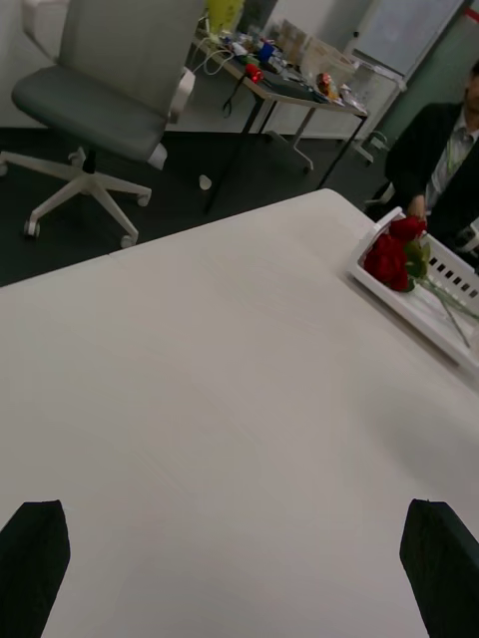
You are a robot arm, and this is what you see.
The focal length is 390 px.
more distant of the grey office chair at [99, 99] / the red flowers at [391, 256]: the grey office chair
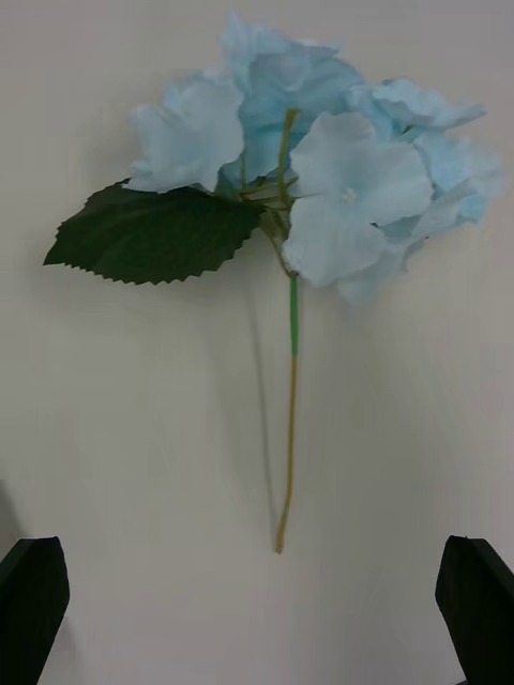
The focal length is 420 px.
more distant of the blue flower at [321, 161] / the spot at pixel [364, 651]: the spot at pixel [364, 651]
